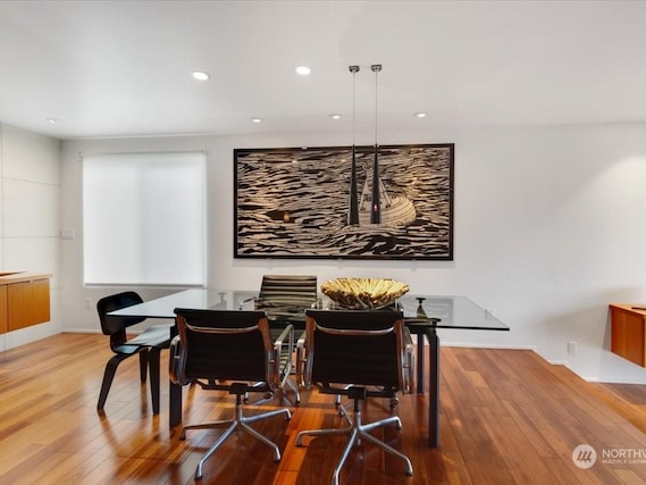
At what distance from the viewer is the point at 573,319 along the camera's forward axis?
3.95m

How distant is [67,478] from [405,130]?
13.8 feet

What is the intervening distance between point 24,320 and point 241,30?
371 centimetres

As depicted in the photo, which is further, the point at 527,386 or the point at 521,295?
the point at 521,295

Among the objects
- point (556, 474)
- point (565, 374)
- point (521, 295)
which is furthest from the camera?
point (521, 295)

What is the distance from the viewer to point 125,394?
2943 mm

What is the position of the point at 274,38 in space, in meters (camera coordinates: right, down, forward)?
(-0.32, -1.32, 2.27)

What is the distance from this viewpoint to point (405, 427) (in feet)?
7.92

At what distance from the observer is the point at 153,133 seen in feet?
14.8

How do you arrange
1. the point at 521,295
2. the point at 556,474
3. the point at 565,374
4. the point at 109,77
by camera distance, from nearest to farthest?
the point at 556,474, the point at 109,77, the point at 565,374, the point at 521,295

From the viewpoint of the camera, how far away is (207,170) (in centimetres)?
455

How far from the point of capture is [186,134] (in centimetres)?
455

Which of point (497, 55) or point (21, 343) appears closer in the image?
point (497, 55)

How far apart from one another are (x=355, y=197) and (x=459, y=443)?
1.77 m

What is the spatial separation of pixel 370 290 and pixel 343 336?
1.91 ft

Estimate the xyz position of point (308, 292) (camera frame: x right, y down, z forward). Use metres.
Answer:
(-0.12, 0.43, 2.98)

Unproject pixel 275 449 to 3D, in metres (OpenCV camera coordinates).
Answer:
(-0.28, 1.22, 2.06)

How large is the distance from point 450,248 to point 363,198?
1.19 metres

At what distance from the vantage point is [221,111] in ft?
12.1

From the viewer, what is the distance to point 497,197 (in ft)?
13.4

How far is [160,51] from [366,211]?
8.39 feet

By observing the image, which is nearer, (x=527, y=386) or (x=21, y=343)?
(x=527, y=386)

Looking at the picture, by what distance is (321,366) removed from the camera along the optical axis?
75.8 inches
